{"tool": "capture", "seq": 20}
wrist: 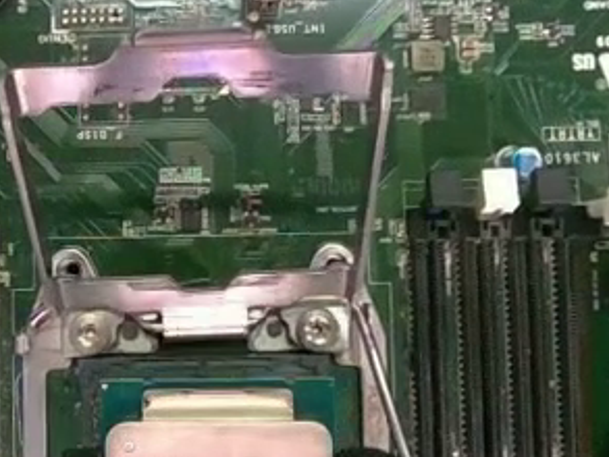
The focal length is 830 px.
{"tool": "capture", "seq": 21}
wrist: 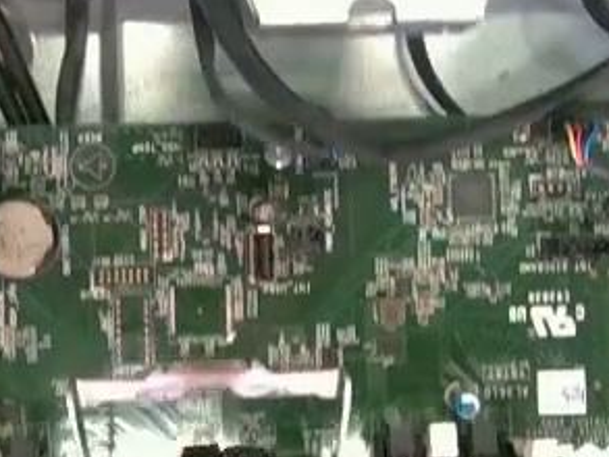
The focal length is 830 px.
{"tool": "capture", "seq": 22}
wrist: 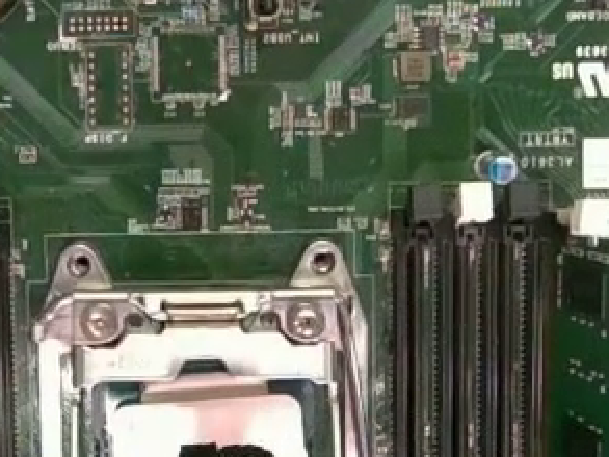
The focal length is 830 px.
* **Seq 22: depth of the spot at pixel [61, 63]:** 18.0 cm
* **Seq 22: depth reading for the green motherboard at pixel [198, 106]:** 18.6 cm
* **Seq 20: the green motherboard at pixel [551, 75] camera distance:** 18.5 cm
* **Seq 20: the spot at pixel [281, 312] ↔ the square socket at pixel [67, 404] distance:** 4.8 cm
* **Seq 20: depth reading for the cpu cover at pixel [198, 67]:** 17.5 cm
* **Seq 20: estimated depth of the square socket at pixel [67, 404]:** 16.8 cm
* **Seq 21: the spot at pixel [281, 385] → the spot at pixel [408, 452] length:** 3.7 cm
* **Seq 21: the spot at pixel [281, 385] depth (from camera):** 22.7 cm
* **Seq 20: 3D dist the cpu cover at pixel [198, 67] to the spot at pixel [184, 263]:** 4.2 cm
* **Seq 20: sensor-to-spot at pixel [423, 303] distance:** 18.0 cm
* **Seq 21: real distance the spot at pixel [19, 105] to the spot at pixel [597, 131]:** 16.0 cm
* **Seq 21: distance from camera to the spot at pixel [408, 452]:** 21.1 cm
